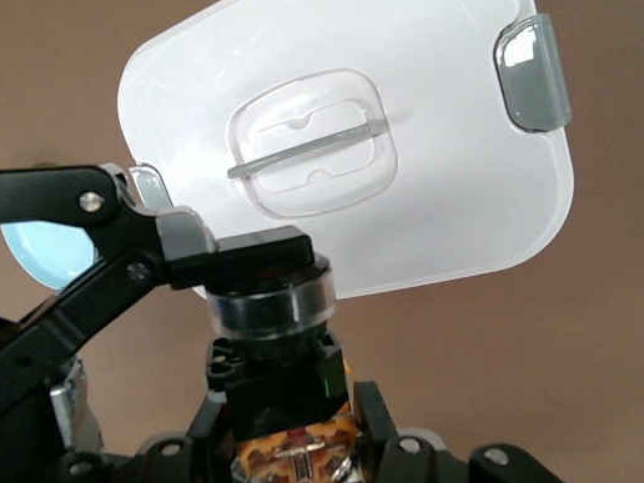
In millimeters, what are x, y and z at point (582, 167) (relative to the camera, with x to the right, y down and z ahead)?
(232, -66, 424)

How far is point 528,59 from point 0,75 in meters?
0.682

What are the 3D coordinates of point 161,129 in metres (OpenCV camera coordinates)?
(-0.127, -0.089, 0.382)

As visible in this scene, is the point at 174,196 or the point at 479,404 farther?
the point at 479,404

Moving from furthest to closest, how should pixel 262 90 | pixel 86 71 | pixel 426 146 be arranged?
pixel 86 71
pixel 262 90
pixel 426 146

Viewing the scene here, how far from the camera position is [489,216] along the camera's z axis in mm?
317

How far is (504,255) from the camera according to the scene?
0.323 meters

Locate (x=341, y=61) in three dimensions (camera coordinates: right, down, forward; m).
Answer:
(0.013, -0.119, 0.317)

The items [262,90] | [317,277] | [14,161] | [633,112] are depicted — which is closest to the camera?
[317,277]

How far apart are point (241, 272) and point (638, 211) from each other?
419 millimetres

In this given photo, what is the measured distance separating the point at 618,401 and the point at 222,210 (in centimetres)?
43.0

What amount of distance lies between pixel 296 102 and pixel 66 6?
41.7 cm

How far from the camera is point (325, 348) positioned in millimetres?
132

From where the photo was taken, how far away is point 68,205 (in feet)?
0.412

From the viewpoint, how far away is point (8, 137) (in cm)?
68.5

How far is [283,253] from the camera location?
128mm

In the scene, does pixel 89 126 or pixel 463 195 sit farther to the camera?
pixel 89 126

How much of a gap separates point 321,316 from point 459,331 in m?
0.428

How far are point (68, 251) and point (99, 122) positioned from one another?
0.184 meters

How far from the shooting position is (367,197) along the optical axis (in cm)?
34.4

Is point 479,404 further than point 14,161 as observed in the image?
No

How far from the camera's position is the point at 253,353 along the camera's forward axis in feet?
0.409

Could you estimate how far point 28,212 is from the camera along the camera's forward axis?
0.124 m
